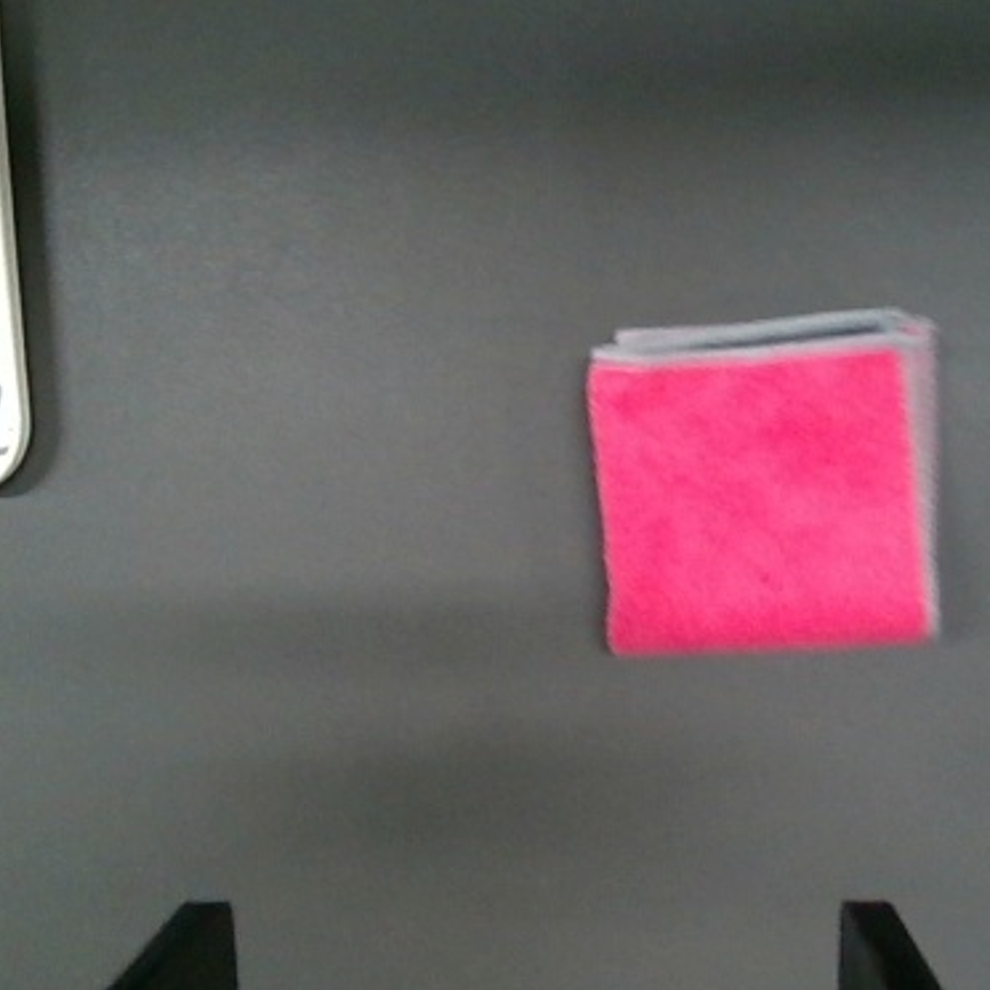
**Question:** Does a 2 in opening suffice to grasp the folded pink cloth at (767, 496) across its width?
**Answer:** no

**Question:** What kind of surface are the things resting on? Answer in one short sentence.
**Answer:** They are on a plain, flat, dark grey surface.

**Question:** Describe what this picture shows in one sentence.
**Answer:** A folded bright pink cloth with grey edging lies on a plain dark grey surface, with part of a white object at the left edge and the tips of two black gripper fingers at the bottom.

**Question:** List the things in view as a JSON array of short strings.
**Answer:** ["folded pink cloth with grey edging", "white object with a rounded corner, partly in view", "two black gripper fingers"]

